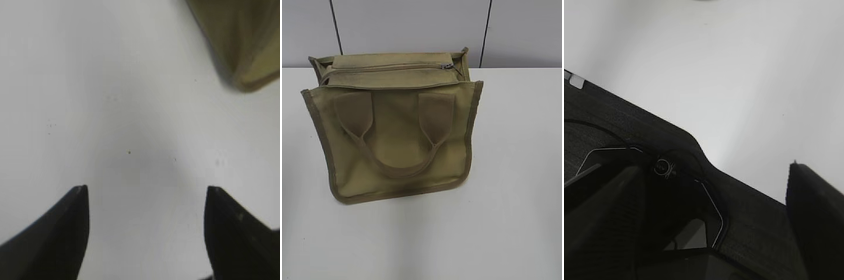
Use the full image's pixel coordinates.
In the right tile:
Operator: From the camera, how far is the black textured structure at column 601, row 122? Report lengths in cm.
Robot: The camera is 109.6 centimeters from the black textured structure at column 601, row 122.
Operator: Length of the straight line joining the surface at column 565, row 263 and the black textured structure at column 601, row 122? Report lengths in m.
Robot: Roughly 1.095 meters.
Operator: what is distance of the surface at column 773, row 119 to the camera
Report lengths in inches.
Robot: It's roughly 13.5 inches from the lens.
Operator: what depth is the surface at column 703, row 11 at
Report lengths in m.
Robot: 0.368 meters, roughly.
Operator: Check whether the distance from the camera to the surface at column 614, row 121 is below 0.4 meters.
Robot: No.
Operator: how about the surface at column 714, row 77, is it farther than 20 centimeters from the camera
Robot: Yes.
